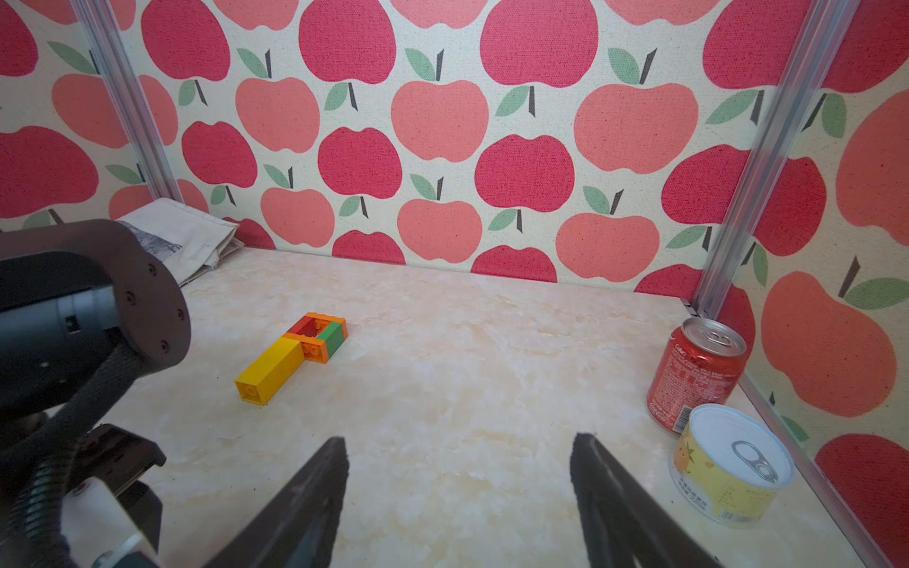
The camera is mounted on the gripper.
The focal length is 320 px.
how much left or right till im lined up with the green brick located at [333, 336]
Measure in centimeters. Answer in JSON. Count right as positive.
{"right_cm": -18.1}
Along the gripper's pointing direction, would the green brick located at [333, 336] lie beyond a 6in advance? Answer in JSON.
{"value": true}
